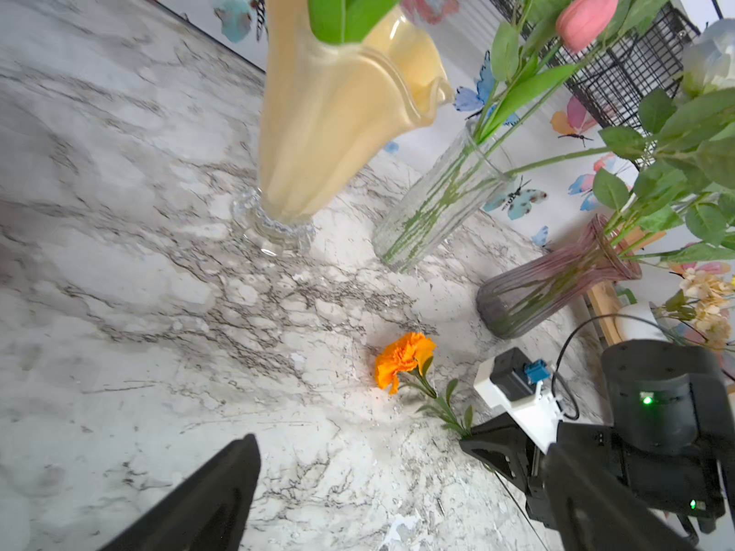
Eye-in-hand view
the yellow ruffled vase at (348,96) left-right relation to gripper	left
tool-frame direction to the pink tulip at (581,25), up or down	up
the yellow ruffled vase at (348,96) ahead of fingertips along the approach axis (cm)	15.3
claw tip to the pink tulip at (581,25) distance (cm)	34.4
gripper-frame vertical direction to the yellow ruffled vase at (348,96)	up
